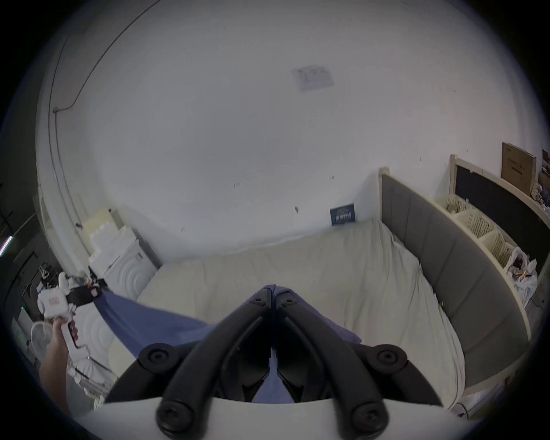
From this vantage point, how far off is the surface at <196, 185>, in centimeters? 108 cm
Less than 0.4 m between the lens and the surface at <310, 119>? no
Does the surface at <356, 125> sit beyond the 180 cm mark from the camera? no
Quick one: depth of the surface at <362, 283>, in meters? 0.62 m
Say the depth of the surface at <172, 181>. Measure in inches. 42 in
